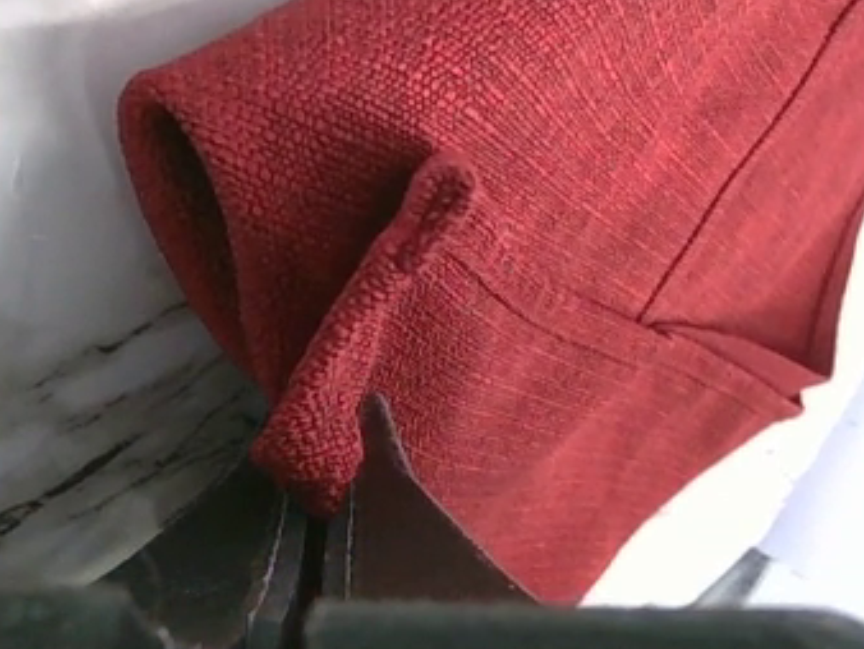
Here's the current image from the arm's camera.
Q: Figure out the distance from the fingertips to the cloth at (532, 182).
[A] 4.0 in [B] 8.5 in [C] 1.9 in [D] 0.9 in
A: C
